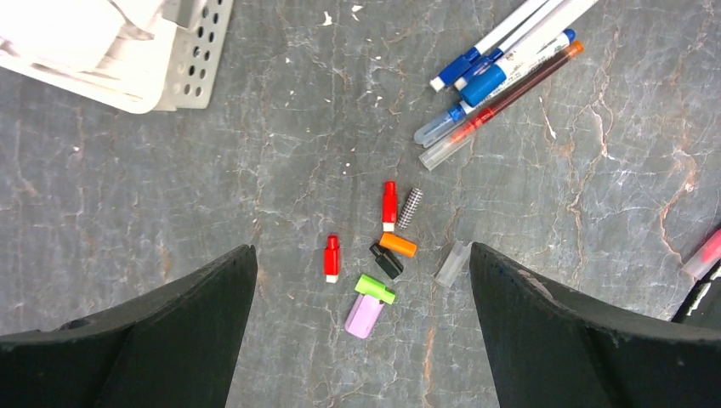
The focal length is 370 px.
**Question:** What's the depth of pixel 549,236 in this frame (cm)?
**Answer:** ~30 cm

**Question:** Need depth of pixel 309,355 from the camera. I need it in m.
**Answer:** ~0.35 m

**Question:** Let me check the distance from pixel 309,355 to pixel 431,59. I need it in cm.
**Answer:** ~29 cm

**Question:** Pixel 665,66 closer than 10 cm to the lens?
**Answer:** No

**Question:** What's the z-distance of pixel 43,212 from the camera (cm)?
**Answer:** ~38 cm

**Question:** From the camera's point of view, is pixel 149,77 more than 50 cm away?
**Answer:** No

